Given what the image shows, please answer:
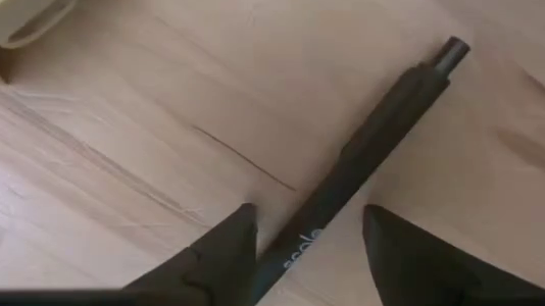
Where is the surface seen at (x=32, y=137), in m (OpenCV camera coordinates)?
(-0.078, -0.005, 0.109)

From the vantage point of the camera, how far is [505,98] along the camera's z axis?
3.40 inches

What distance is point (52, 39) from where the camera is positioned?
99 mm

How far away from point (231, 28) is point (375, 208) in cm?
6.4

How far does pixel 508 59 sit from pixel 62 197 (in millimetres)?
143

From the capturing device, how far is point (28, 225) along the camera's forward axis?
0.397ft

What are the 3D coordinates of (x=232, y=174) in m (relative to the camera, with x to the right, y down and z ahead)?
(-0.012, 0.007, 0.104)

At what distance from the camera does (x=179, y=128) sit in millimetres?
101

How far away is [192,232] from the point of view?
11.2 cm

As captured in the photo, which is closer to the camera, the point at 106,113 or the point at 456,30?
the point at 456,30

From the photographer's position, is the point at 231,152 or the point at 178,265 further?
the point at 231,152

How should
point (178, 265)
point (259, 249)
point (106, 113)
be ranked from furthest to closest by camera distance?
point (106, 113)
point (259, 249)
point (178, 265)

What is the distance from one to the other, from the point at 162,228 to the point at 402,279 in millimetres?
78

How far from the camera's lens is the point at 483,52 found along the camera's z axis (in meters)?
0.084

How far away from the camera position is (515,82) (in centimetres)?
8.5

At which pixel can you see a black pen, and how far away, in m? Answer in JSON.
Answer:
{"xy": [352, 171], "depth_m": 0.091}

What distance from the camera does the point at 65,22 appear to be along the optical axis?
0.097 m

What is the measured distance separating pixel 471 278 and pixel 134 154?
0.096 meters
